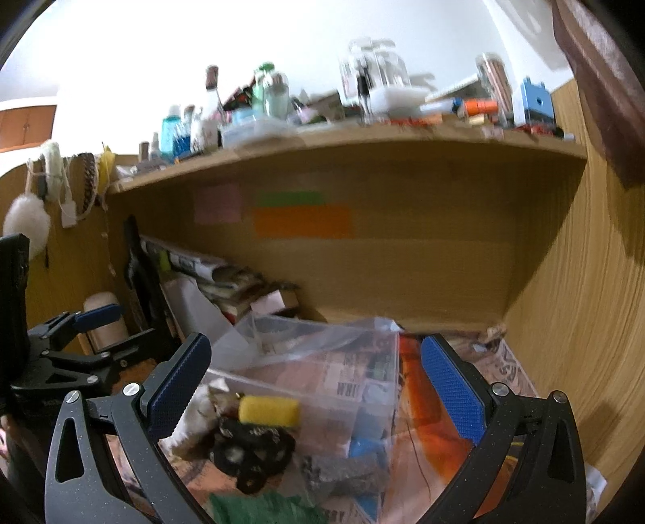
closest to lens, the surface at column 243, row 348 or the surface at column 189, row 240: the surface at column 243, row 348
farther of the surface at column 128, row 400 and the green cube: no green cube visible
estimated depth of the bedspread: not in view
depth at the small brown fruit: not in this picture
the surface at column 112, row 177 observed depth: 348 mm
